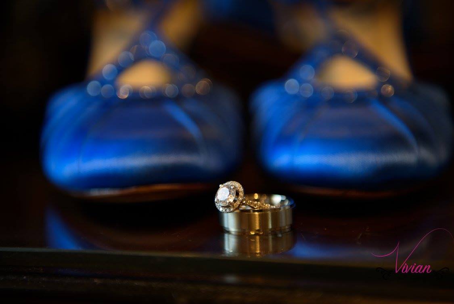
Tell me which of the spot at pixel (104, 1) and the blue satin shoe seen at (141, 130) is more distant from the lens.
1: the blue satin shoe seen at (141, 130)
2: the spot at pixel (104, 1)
2
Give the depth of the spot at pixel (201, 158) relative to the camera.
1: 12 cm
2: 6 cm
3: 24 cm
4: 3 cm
3
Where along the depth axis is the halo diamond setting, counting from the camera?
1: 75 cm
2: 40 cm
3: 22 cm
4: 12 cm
3
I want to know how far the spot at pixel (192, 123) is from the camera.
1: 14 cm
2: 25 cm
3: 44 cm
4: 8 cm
2
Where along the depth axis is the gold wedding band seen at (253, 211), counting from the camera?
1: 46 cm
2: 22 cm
2
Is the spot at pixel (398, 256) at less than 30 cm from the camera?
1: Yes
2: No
1
